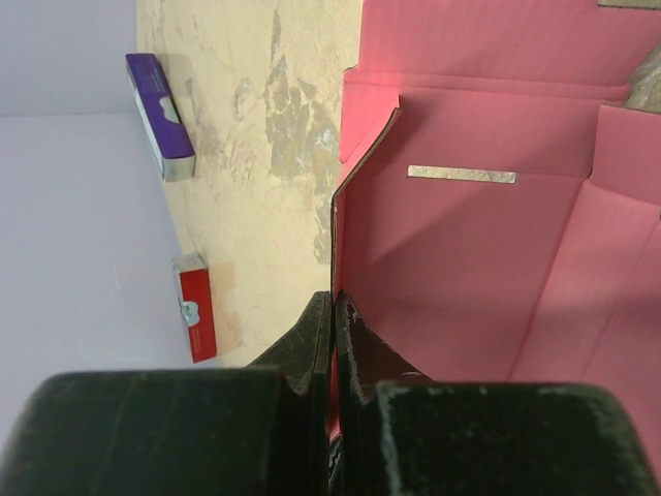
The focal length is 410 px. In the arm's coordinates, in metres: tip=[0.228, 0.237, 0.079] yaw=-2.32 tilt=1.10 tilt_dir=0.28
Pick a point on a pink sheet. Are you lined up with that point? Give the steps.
Pink sheet: at (527, 279)
Going straight down, the gripper lands at: (364, 294)
Gap right in the picture: about 0.034 m
Gap up in the picture: about 0.009 m
Picture right, in the arm's axes = (cos(yaw), sin(yaw)) = (cos(-2.32), sin(-2.32)) = (-0.681, -0.732)
Picture up, in the arm's axes = (-sin(yaw), cos(yaw)) = (0.732, -0.681)
Move = gap right * picture right + gap up * picture up = 0.034 * (-0.681, -0.732) + 0.009 * (0.732, -0.681) = (-0.017, -0.031) m
New position = tip + move = (0.228, 0.237) + (-0.017, -0.031) = (0.211, 0.206) m
Distance to move = sqrt((-0.017)^2 + (-0.031)^2) = 0.035 m
Lined up (within 0.02 m)? 0.035 >= 0.02, so no
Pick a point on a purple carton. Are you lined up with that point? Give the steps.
Purple carton: at (172, 150)
Going straight down, the gripper lands at: (364, 294)
Gap right in the picture: about -0.442 m
Gap up in the picture: about -0.001 m
Picture right, in the arm's axes = (cos(yaw), sin(yaw)) = (cos(-2.32), sin(-2.32)) = (-0.681, -0.732)
Picture up, in the arm's axes = (-sin(yaw), cos(yaw)) = (0.732, -0.681)
Move = gap right * picture right + gap up * picture up = -0.442 * (-0.681, -0.732) + (-0.001) * (0.732, -0.681) = (0.300, 0.324) m
New position = tip + move = (0.228, 0.237) + (0.300, 0.324) = (0.528, 0.561) m
Distance to move = sqrt(0.300^2 + 0.324^2) = 0.442 m
Lined up (within 0.02 m)? 0.442 >= 0.02, so no
